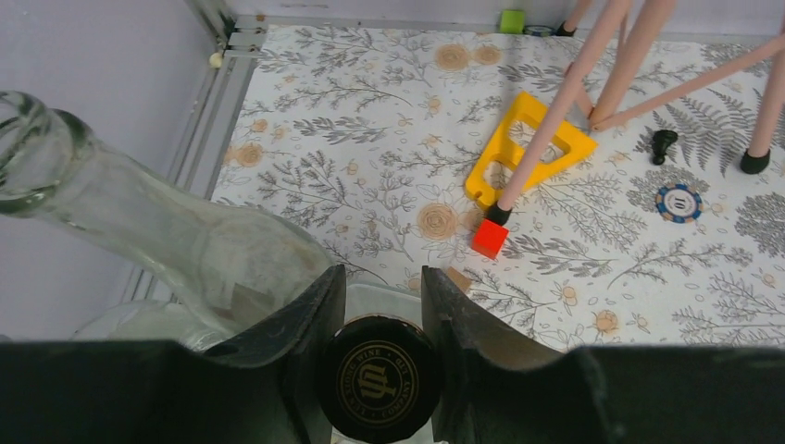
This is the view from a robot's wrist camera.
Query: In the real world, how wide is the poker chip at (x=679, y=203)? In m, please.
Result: 0.041 m or so.
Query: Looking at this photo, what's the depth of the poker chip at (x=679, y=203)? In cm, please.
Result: About 37.1 cm from the camera.
